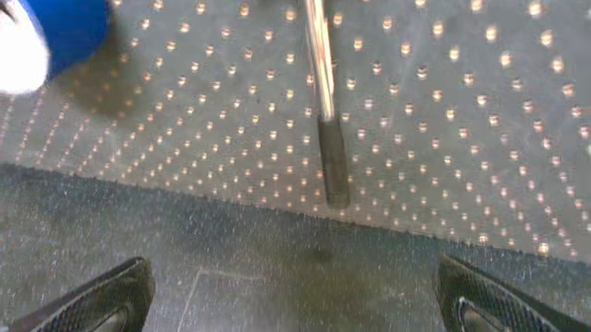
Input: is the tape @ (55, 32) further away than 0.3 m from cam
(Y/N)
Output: N.
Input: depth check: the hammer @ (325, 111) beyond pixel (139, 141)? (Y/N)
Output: N.
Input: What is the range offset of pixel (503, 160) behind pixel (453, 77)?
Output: About 0.036 m.
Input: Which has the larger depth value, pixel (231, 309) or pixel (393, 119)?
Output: Pixel (231, 309).
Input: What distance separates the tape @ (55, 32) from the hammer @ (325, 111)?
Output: About 0.152 m.
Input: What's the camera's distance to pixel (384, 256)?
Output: About 0.280 m.
